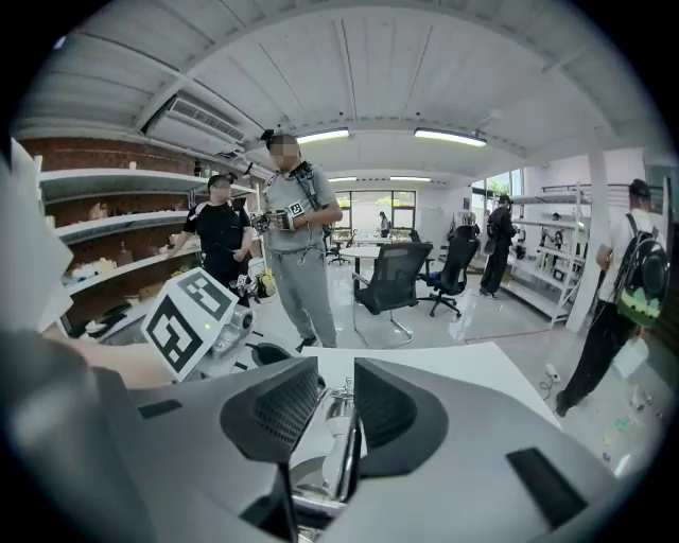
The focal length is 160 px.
So how far away from us is the surface at <354, 185> in this picture? Measure in metres. Around 4.65 m.
So how far away from us is the surface at <253, 197> in this picture? Measure in metres. Around 2.54 m.
So how far away from us is the surface at <310, 216> in this picture? Measure in metres. Around 0.90 m.
